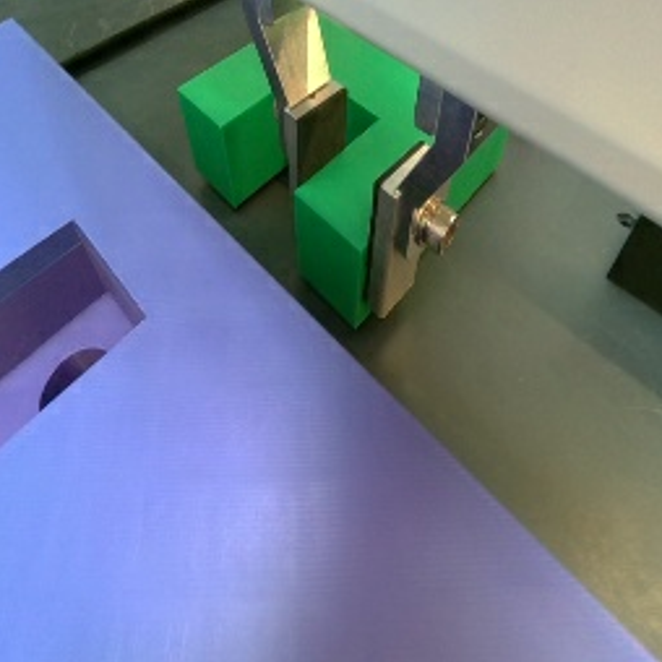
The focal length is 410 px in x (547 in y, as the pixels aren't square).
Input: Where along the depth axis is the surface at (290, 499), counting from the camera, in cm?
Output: Approximately 6.5 cm.
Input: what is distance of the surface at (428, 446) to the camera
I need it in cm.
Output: 6.9 cm, roughly.
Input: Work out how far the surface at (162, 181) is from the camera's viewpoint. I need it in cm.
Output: The camera is 10.3 cm from the surface at (162, 181).
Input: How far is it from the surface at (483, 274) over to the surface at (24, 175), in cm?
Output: Around 15.2 cm.
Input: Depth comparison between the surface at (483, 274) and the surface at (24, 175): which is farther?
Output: That's the surface at (483, 274).
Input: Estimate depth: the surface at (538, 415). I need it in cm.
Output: 13.2 cm from the camera.
